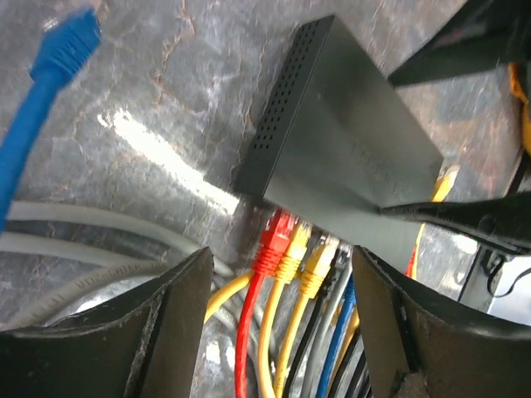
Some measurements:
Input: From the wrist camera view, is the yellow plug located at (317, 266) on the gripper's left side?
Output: nope
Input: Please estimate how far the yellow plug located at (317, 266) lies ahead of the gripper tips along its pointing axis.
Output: about 25 millimetres
